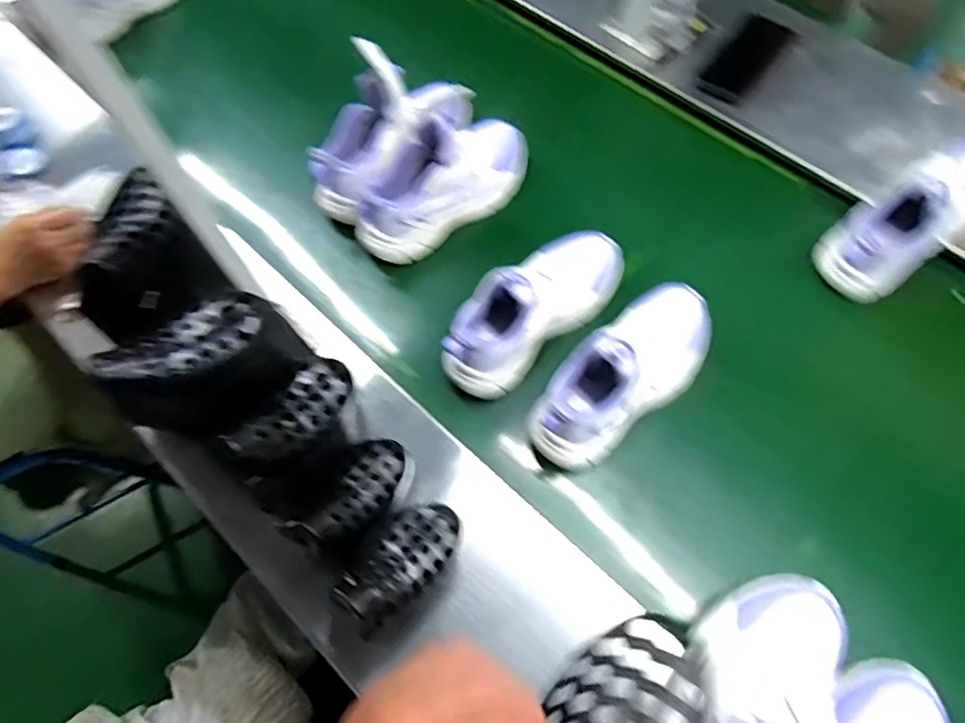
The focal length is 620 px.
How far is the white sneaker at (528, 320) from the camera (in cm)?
69.5
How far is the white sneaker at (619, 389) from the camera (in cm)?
66.4
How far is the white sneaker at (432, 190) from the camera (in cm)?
77.7
